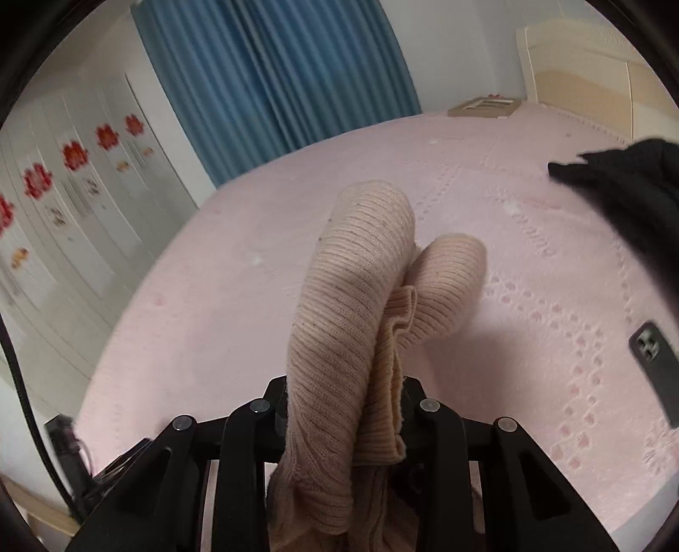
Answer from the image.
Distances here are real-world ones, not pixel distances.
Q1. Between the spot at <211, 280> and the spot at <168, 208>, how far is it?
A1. about 192.7 cm

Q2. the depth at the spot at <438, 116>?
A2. about 110.5 cm

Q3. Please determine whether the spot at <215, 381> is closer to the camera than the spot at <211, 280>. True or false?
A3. true

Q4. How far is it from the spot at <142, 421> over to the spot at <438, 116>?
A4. about 165.7 cm

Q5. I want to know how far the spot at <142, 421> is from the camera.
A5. about 34.5 cm

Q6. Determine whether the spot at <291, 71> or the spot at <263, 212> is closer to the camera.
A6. the spot at <263, 212>

